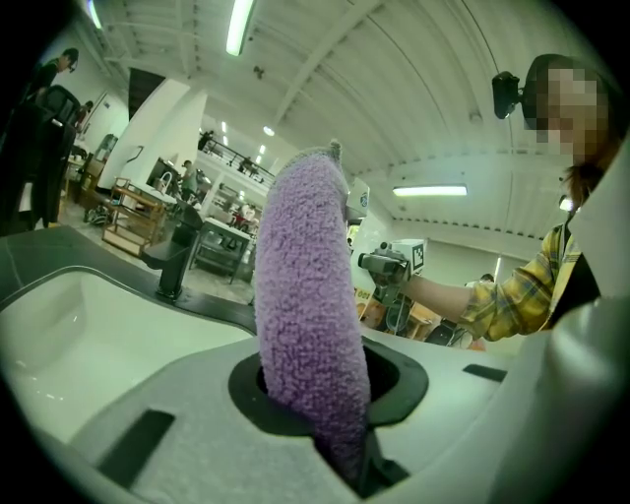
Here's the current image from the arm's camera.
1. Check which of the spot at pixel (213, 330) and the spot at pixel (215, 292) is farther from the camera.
The spot at pixel (215, 292).
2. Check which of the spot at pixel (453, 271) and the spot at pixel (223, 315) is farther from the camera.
The spot at pixel (453, 271).
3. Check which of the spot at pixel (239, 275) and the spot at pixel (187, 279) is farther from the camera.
The spot at pixel (239, 275).
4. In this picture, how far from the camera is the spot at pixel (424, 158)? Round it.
Roughly 1.8 m.
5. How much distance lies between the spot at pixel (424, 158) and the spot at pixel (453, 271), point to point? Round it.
Roughly 2.7 m.
